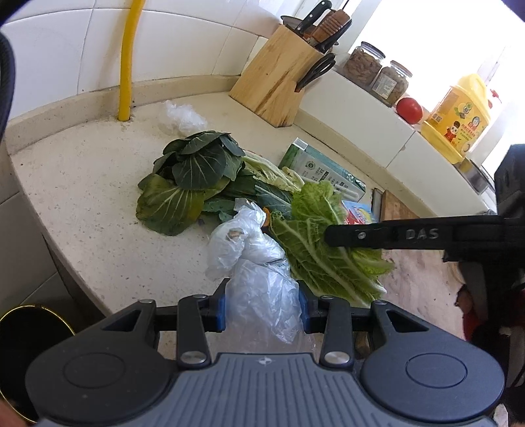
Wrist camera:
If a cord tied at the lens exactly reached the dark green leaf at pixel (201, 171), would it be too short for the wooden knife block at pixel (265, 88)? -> Yes.
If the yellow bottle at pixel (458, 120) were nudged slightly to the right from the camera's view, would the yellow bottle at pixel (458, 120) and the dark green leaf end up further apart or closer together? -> Further apart.
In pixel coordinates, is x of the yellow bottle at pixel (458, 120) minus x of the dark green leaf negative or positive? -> Positive.
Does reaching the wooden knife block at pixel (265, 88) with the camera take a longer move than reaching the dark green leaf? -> Yes.
